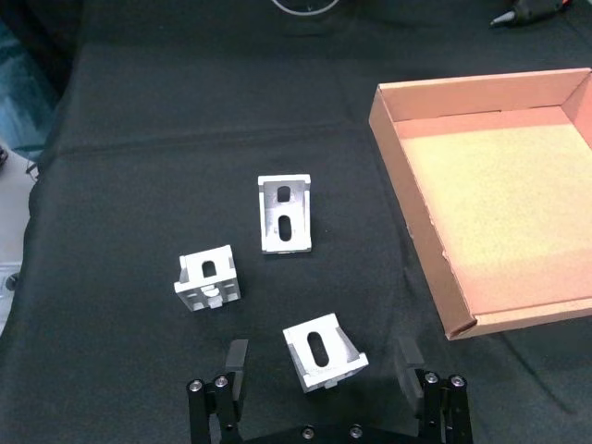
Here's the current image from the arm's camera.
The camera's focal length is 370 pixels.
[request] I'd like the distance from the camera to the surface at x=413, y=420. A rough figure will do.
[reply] approximately 22 cm
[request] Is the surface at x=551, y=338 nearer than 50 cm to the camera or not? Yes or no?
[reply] yes
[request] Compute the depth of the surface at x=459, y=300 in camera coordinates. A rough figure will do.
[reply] approximately 22 cm
